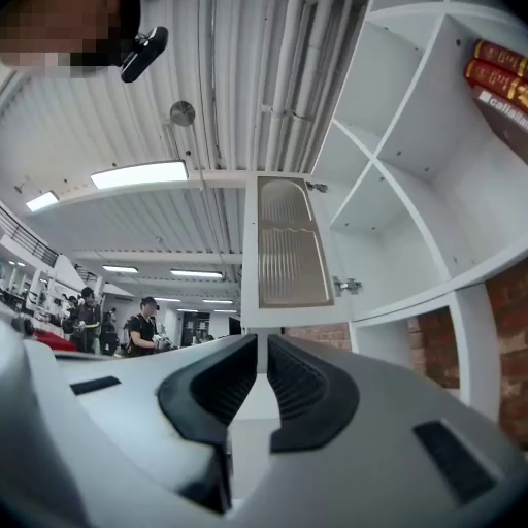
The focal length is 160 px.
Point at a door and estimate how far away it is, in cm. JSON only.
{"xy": [291, 259], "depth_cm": 45.6}
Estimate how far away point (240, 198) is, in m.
2.076
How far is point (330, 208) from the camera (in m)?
0.571
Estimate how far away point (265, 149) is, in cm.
145.0
